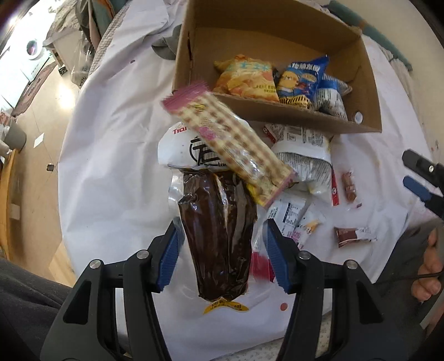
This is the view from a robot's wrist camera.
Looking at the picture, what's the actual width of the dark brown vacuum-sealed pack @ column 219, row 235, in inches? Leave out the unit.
1.5
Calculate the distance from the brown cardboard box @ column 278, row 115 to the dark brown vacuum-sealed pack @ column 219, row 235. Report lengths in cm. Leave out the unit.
14.5
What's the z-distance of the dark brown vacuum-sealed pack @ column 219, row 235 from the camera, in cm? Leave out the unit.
9.2
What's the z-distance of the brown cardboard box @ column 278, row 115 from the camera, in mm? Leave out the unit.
175
